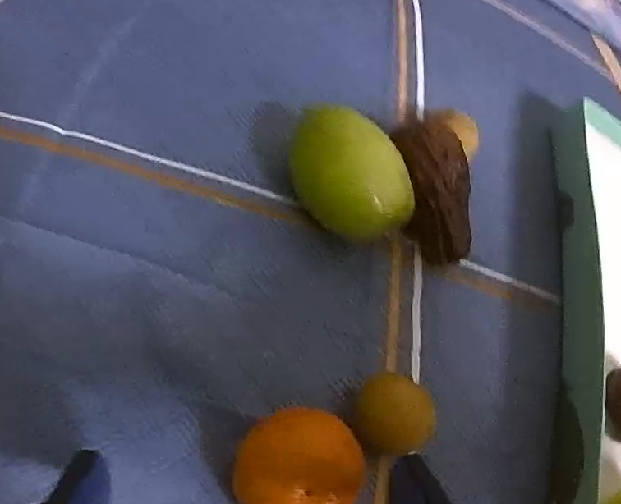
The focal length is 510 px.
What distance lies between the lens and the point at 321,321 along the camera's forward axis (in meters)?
0.16

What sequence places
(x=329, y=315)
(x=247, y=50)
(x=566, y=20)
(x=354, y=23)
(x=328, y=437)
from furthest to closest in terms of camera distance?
(x=566, y=20)
(x=354, y=23)
(x=247, y=50)
(x=329, y=315)
(x=328, y=437)

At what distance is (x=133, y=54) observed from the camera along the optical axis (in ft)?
0.60

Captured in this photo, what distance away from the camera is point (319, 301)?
165 millimetres

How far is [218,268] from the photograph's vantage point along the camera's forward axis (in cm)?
15.7

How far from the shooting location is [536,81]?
0.911 feet

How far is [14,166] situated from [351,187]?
0.366 feet

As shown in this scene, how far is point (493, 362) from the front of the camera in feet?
0.59

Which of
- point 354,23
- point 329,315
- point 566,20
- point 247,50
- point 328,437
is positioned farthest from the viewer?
point 566,20

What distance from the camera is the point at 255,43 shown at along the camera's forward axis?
20.7 centimetres

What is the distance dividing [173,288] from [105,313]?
0.02 m

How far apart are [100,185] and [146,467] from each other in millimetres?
91

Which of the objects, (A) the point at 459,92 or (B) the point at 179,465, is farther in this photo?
(A) the point at 459,92

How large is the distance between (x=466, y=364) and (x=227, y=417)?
0.09m

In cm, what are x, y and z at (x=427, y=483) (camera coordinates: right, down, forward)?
(2.5, 4.6, 9.4)

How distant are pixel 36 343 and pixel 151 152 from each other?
0.08 metres

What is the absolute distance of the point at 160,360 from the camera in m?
0.14

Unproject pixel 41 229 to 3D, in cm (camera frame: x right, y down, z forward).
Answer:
(-8.3, -0.9, 14.2)

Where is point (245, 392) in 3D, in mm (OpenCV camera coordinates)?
(-19, 41, 143)

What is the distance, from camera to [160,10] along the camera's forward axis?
0.20m

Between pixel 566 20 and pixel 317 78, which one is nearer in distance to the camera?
pixel 317 78

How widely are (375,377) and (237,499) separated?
0.05 m

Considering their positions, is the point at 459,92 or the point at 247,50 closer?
the point at 247,50
